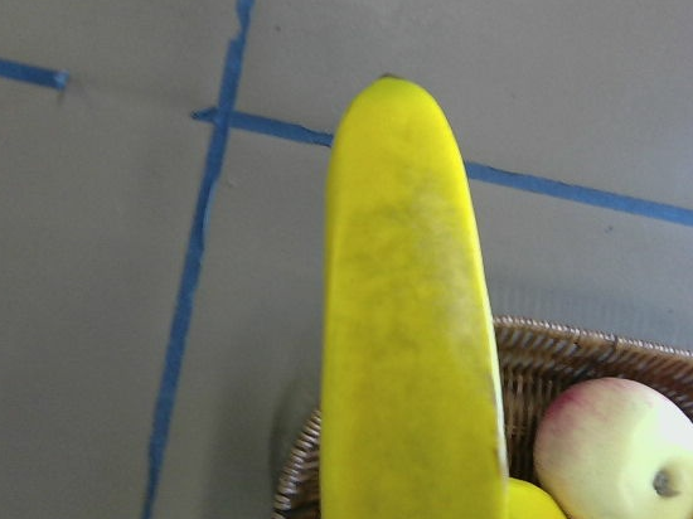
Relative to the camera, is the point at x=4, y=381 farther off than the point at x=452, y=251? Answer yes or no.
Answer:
yes
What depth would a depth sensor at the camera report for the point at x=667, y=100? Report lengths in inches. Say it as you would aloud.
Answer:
fourteen inches
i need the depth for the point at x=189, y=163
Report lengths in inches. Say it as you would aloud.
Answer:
thirteen inches
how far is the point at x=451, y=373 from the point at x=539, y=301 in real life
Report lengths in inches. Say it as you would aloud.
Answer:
ten inches
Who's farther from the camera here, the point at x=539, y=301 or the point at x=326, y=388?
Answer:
the point at x=539, y=301
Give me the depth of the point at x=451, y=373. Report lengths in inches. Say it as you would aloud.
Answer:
five inches
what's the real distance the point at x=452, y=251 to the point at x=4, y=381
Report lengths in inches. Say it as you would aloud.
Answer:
twelve inches
